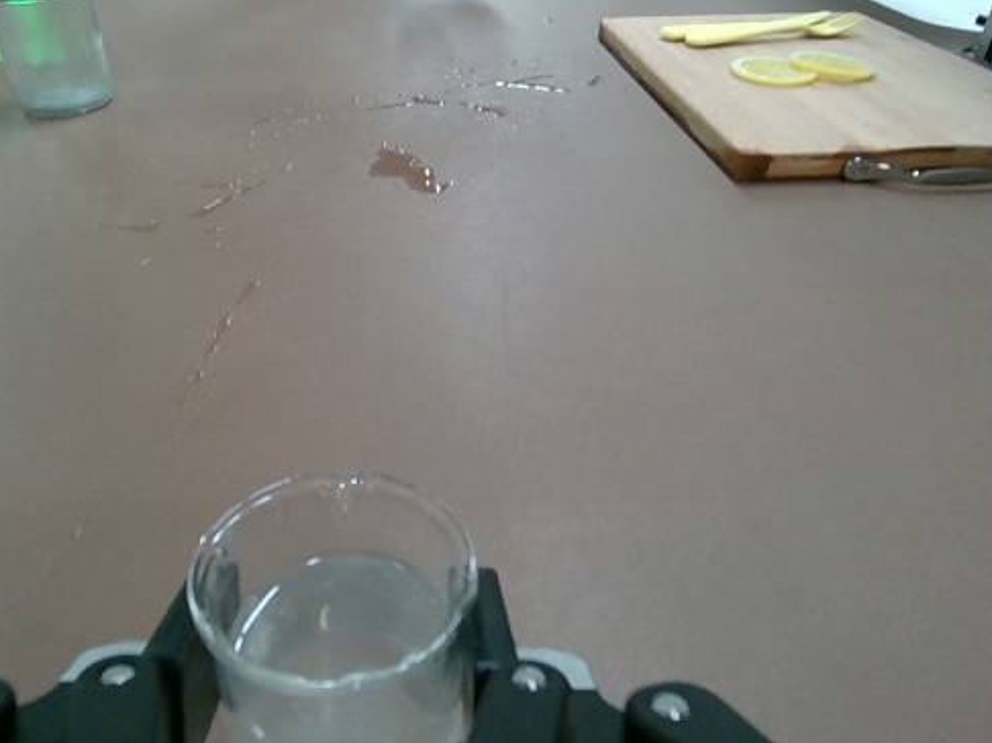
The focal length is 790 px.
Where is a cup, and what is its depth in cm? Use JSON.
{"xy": [335, 584], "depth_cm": 15.5}
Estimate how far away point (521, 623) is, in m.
0.217
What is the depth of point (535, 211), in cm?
43.0
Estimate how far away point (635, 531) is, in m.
0.243
